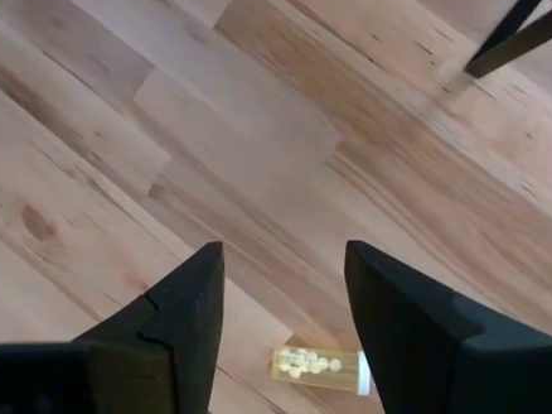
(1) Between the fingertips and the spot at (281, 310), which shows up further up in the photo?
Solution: In the photo, the fingertips appear further up.
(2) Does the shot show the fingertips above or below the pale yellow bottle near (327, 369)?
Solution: In the shot, the fingertips are above the pale yellow bottle near (327, 369).
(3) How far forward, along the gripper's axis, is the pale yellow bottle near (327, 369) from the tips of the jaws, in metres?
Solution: 0.124 metres from the fingertips.
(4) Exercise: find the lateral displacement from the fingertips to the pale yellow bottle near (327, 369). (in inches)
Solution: 1.6 inches to the right, more or less.
